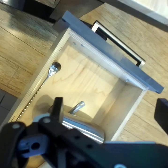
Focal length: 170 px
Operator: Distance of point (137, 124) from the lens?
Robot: Estimated at 134.5 centimetres.
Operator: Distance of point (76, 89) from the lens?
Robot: Estimated at 41.6 centimetres.
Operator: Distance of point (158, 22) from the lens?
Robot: Estimated at 44.0 centimetres.
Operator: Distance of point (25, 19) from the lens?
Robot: Estimated at 97.1 centimetres.
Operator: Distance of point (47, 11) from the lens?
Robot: Estimated at 86.7 centimetres.
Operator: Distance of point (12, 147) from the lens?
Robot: Estimated at 8.7 centimetres.
